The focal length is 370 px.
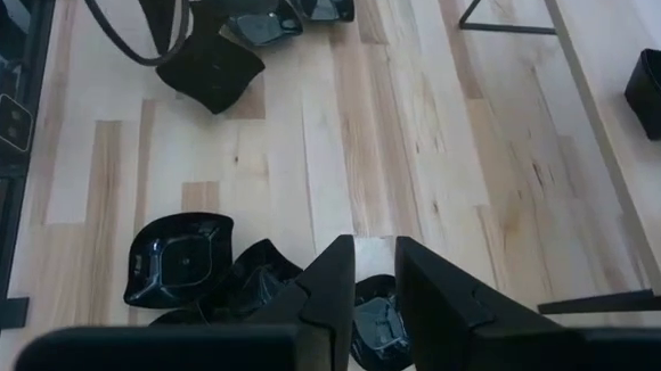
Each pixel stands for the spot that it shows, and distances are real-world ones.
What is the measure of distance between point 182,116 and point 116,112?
0.069 meters

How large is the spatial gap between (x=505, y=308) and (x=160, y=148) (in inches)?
15.93

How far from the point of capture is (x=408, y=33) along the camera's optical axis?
513 millimetres

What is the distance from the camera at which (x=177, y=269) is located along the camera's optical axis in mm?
334

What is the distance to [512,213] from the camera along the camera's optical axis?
1.448 ft

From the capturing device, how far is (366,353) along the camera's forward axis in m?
0.338

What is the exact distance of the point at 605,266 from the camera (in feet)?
1.429

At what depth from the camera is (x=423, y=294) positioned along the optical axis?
80mm

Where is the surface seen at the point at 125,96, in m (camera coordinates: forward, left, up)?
(0.416, 0.228, 0.100)

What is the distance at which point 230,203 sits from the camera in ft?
1.289

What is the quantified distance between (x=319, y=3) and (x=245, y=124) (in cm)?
18.7

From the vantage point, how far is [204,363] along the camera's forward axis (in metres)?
0.037

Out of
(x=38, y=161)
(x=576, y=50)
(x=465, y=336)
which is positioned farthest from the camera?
(x=38, y=161)

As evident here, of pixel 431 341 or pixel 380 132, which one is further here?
pixel 380 132

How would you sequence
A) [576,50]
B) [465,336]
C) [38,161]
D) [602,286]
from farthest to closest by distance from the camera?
1. [602,286]
2. [38,161]
3. [576,50]
4. [465,336]

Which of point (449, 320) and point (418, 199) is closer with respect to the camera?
point (449, 320)

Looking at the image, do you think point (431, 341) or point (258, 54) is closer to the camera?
point (431, 341)

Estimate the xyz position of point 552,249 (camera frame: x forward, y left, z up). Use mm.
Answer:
(433, -264, -77)

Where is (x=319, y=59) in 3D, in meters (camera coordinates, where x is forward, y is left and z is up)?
(0.474, 0.014, 0.161)

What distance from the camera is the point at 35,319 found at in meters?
0.331

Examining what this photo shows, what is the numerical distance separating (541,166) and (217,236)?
1.331 ft

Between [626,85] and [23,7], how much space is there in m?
0.649

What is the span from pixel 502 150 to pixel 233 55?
34.8 centimetres
